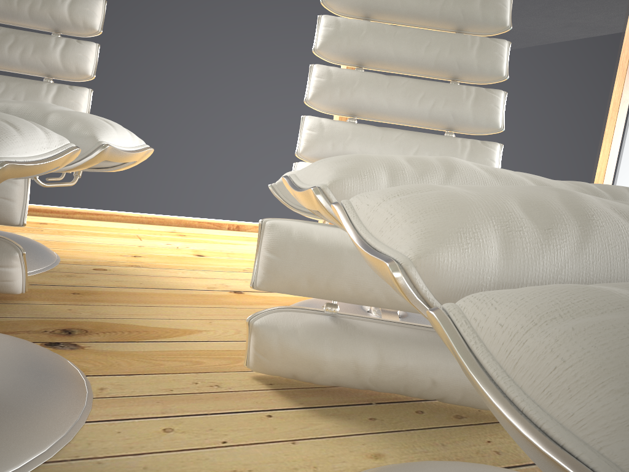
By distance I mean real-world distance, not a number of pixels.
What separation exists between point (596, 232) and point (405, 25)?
1.44m

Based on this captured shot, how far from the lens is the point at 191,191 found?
2481mm

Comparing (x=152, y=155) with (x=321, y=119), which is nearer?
(x=321, y=119)

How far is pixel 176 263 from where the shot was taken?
1778 mm

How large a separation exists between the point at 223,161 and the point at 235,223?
30 cm

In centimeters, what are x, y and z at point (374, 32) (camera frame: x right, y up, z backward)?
(17, 53, -154)

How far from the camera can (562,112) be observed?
3.24 m

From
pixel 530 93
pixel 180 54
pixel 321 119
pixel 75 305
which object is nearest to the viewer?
pixel 75 305

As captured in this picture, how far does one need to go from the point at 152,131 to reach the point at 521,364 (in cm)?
235

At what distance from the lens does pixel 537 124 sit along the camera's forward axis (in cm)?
318

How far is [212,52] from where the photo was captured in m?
2.41

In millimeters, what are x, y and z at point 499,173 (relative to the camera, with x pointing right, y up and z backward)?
(176, 44, -518)

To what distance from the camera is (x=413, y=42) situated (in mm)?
1542

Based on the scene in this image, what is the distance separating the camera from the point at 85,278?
4.82ft

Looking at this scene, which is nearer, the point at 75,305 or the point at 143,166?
the point at 75,305

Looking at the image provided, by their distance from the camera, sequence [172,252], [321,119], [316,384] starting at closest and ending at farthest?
1. [316,384]
2. [321,119]
3. [172,252]

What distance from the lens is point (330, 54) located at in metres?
1.57

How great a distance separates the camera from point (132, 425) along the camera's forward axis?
30.9 inches

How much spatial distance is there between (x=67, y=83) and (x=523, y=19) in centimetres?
237

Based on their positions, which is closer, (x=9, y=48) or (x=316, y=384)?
(x=316, y=384)

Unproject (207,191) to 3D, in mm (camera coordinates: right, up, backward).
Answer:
(-491, 130, -2510)

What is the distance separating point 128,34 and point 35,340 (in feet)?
5.30

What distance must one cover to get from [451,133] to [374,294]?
0.81 m
